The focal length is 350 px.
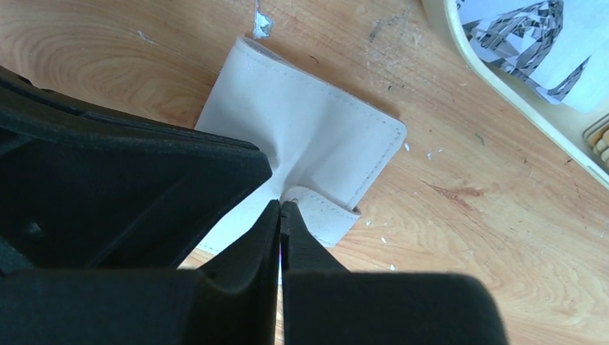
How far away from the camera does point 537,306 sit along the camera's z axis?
204mm

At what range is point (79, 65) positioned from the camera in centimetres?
14.4

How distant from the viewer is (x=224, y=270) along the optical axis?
0.077m

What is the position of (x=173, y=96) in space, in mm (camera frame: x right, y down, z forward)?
(-56, -32, 149)

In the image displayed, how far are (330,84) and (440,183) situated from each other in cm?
7.0

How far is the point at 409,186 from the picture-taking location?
0.166 meters

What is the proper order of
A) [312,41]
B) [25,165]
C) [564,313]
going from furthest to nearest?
[564,313], [312,41], [25,165]

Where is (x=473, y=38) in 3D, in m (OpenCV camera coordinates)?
(0.057, -0.045, 0.118)

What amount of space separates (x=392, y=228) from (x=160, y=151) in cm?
12.0

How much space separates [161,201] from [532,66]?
0.133 metres

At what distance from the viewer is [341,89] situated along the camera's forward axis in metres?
0.142

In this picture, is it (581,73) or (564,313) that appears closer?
(581,73)

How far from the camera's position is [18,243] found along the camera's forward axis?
0.269ft

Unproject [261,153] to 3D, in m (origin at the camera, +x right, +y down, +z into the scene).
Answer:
(-0.017, -0.008, 0.142)

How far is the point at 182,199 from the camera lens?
119mm

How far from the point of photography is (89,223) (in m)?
0.101

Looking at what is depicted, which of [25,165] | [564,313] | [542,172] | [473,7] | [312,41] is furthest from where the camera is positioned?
[564,313]

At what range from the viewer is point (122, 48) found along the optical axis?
139 mm

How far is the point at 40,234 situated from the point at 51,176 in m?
0.016

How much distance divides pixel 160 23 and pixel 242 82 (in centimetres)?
3.9

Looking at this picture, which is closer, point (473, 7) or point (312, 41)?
point (473, 7)

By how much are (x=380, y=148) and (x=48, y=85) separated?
0.145 m

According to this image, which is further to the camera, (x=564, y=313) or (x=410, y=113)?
(x=564, y=313)
